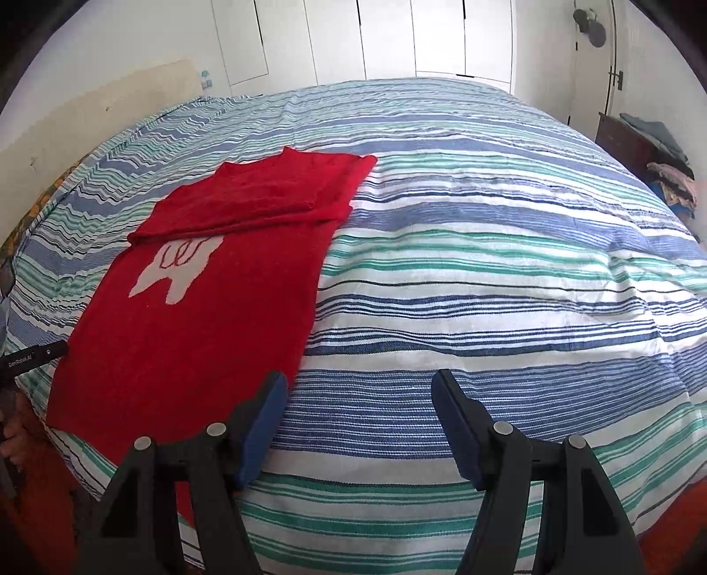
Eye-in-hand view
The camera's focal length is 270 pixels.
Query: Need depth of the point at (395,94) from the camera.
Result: 71.5 centimeters
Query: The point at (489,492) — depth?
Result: 5.2 centimeters
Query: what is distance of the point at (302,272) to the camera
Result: 20.8 centimeters
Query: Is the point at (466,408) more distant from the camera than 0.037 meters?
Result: Yes
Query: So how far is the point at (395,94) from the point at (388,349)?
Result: 93.2 centimeters
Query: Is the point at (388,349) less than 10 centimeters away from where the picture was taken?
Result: No
